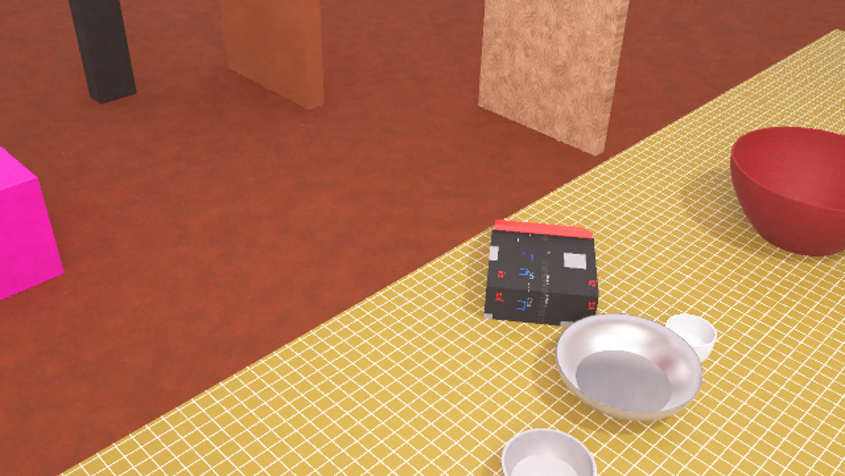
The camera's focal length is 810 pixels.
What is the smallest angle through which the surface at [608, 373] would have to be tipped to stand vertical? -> approximately 90 deg
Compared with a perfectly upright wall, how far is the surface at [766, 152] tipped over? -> approximately 21 deg
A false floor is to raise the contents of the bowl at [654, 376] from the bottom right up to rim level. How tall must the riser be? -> approximately 23 mm
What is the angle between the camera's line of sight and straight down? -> approximately 56 deg
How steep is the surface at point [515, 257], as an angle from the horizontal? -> approximately 0 deg
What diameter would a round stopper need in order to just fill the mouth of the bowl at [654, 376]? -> approximately 109 mm
